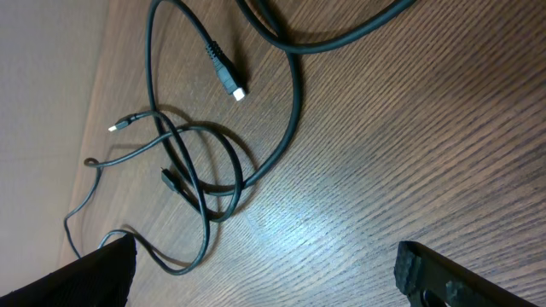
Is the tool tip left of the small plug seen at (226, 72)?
No
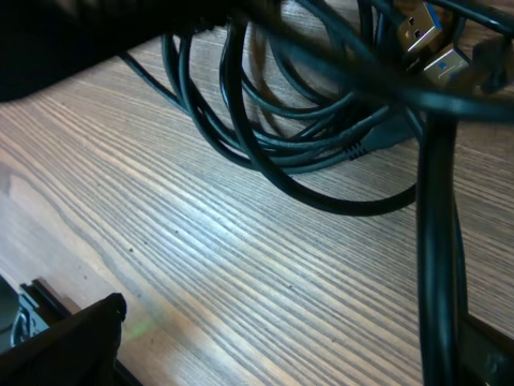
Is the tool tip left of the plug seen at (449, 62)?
Yes
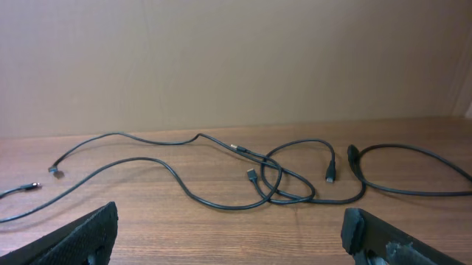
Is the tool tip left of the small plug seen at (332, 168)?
Yes
